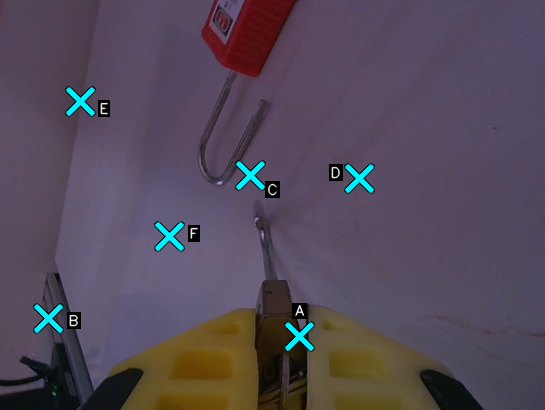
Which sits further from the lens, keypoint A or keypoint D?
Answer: keypoint D
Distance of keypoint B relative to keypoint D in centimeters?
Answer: 63.9
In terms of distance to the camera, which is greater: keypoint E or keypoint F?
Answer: keypoint E
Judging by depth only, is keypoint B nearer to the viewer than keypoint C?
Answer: nope
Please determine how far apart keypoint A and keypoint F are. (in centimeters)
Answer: 17.6
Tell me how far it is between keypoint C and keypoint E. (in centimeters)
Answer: 57.1
